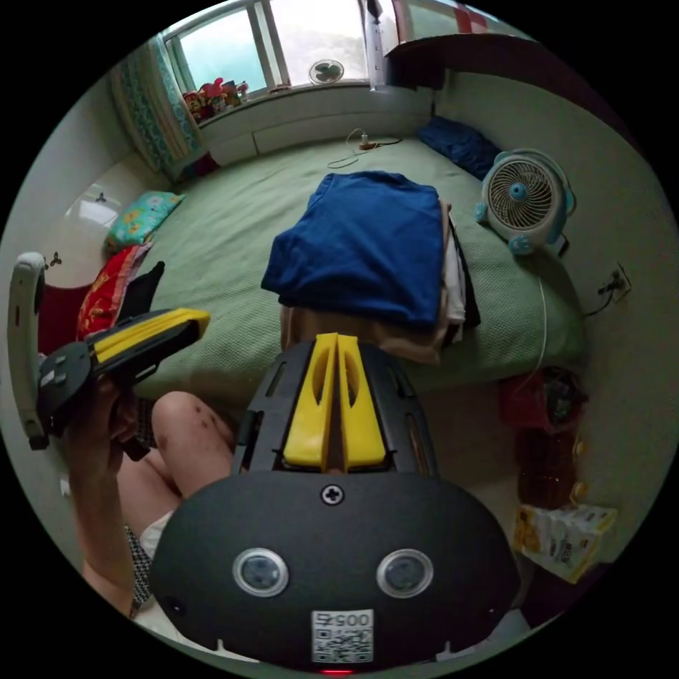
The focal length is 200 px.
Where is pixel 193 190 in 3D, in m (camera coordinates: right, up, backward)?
(-1.327, 1.361, -1.224)

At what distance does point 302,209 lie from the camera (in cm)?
70.7

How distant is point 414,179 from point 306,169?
639 millimetres

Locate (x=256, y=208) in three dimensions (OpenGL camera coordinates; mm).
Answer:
(-392, 618, -781)

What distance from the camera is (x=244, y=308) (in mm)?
544

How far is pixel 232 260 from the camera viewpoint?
0.645 metres

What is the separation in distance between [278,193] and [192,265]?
541 mm

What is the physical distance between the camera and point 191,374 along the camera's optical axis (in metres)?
0.504

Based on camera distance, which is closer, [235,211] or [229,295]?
[229,295]

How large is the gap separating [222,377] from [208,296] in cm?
30.1

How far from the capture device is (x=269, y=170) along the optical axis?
104.1cm

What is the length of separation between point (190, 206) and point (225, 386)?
1.442 meters

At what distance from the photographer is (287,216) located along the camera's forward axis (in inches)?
27.63

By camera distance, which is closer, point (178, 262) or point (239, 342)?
point (239, 342)

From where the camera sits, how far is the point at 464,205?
0.608m

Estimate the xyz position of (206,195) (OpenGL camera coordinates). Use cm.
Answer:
(-96.8, 105.7, -104.8)

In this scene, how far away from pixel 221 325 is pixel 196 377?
17.5 cm

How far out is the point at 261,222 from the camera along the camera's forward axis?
0.710 meters

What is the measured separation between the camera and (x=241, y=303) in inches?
21.85

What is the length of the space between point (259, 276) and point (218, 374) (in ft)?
1.060

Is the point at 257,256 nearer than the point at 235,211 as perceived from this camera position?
Yes
